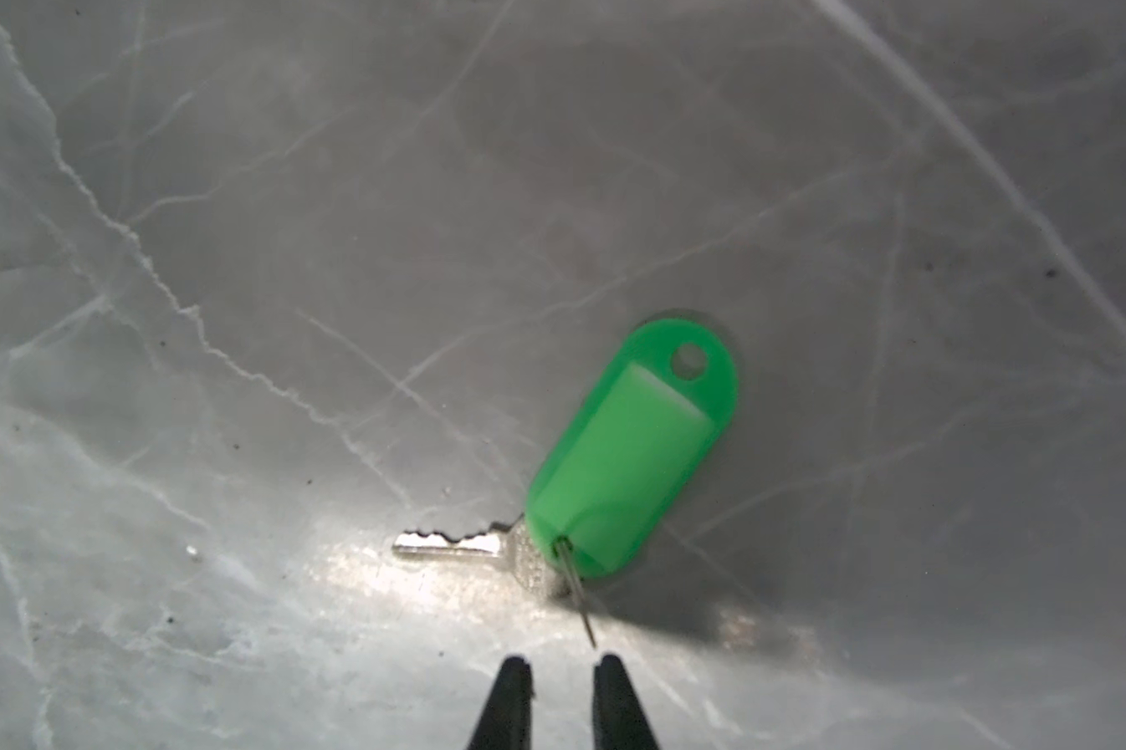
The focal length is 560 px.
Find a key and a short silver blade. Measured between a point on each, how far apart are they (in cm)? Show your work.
Key: at (630, 453), depth: about 9.9 cm
Short silver blade: at (446, 545), depth: about 11.2 cm
Difference in the image plane: about 4.0 cm
Depth difference = 11.2 - 9.9 = 1.3 cm
Total distance = sqrt(difference in the image plane^2 + depth difference^2) = sqrt(4.0^2 + 1.3^2) = 4.2 cm
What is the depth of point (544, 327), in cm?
10.1
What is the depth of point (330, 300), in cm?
10.7
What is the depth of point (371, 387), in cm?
10.8
